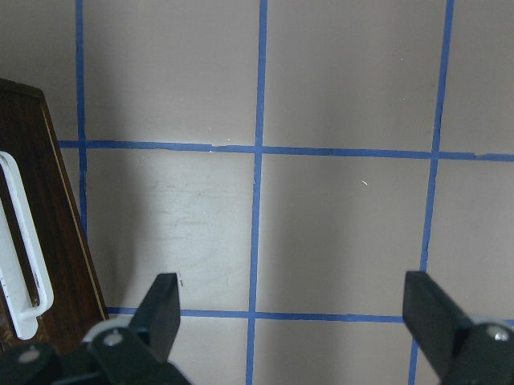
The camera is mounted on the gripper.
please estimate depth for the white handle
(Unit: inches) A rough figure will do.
14
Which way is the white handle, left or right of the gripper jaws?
left
